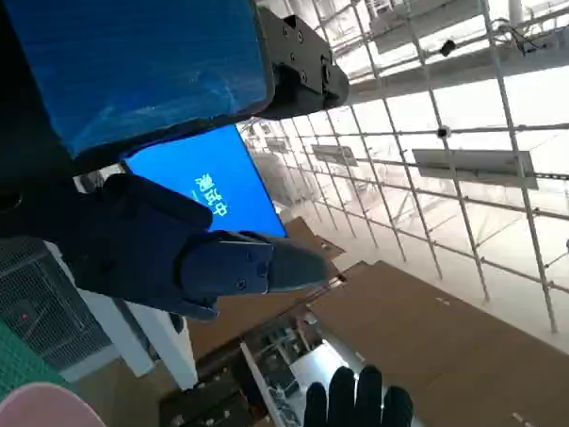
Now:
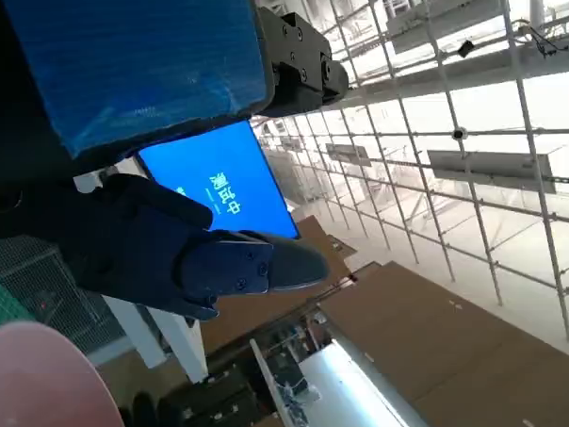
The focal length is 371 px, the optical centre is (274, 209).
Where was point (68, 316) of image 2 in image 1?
[51, 325]
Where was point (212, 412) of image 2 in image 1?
[203, 418]
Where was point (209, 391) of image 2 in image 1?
[200, 397]
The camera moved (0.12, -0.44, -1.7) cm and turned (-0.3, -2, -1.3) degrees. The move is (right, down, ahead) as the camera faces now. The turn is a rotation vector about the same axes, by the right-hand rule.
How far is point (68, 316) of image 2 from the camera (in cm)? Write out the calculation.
Same point in image 1: (51, 325)
Lens distortion: small
Without the rotation = (51, 325) rotated by (0.3, 2, 1.3) degrees = (66, 316)
Parallax in x = 66 − 68 = -2 px, too small to triangulate
Estimated depth ≈ 122.4 cm
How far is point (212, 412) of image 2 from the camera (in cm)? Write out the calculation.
Same point in image 1: (203, 418)
Lens distortion: small
Without the rotation = (203, 418) rotated by (0.3, 2, 1.3) degrees = (212, 413)
Parallax in y = 413 − 412 = 1 px, too small to triangulate
Estimated depth ≈ 266.7 cm
